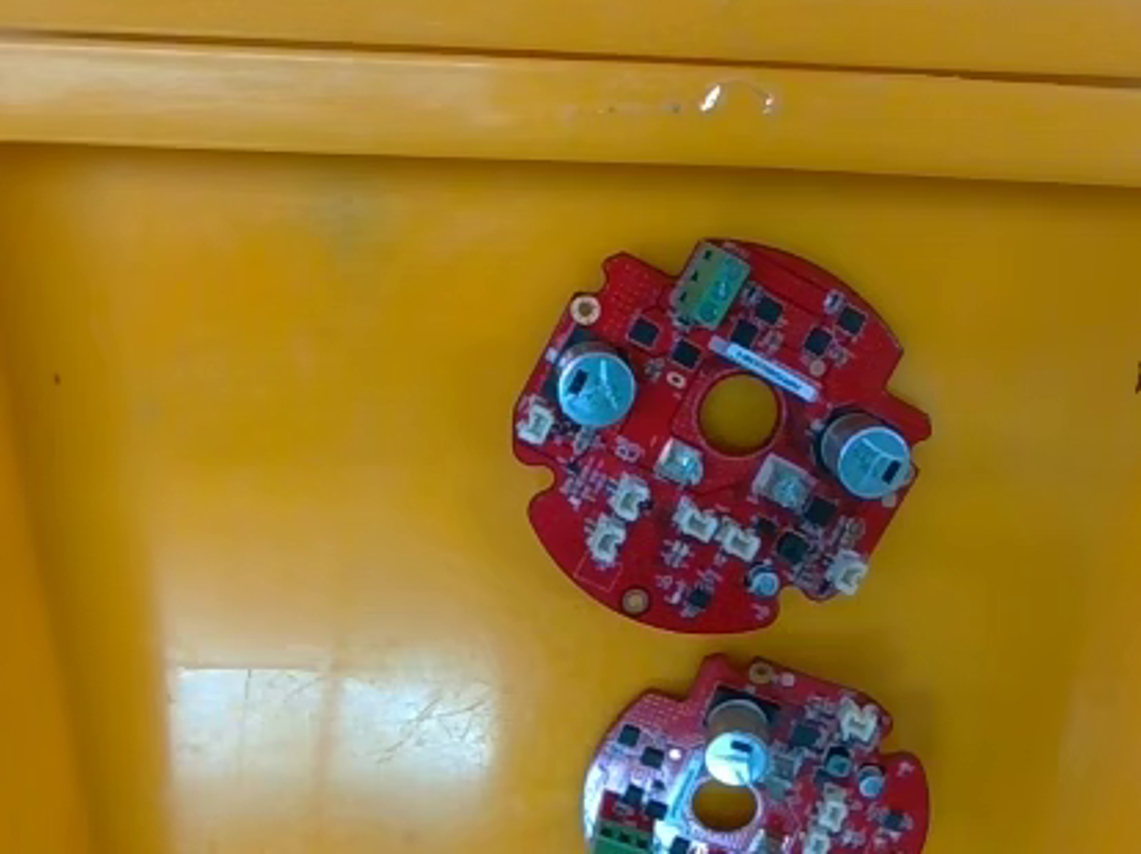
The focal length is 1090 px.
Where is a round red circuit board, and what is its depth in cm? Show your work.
Pixel: (635, 497)
Edges: (626, 614), (806, 263)
Size in pixels = √((806 − 626)² + (614 − 263)²) = 394 px
Physical size ≈ 9.0 cm
Distance from the camera = focal length × physical size ÷ size in pixels = 1090 × 9.0 ÷ 394 = 24.9 cm
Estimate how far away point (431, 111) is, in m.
0.163
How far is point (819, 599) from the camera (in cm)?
25.9
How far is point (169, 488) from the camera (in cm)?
25.3
